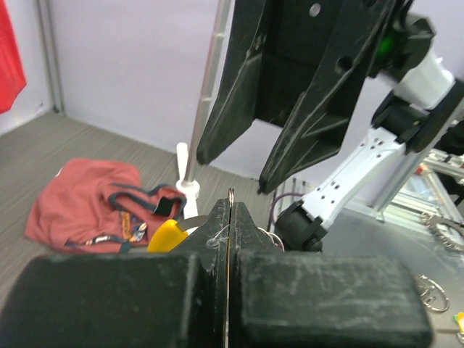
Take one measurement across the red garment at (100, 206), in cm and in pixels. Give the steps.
True span ≈ 27.3 cm
Endpoints: (35, 201), (177, 214)
Span in pixels = sqrt((177 - 35)^2 + (214 - 201)^2) = 143 px
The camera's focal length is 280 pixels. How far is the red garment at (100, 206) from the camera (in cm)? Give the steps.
Depth = focal length * true span / span in pixels = 280 * 27.3 / 143 = 53.5 cm
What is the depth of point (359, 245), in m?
0.68
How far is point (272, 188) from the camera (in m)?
0.15
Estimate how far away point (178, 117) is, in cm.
80.7
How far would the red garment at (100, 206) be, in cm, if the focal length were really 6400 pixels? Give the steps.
Depth = focal length * true span / span in pixels = 6400 * 27.3 / 143 = 1221.8 cm
